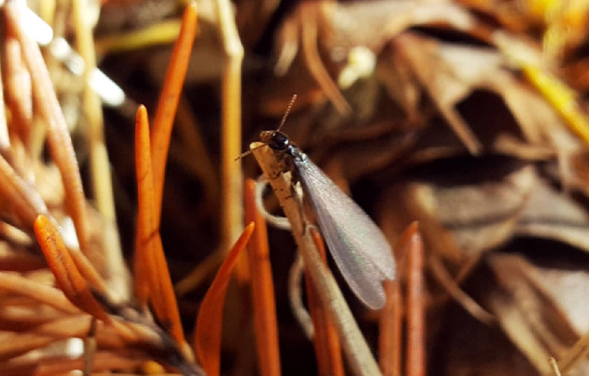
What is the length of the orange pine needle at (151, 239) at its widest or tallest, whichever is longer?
13 mm

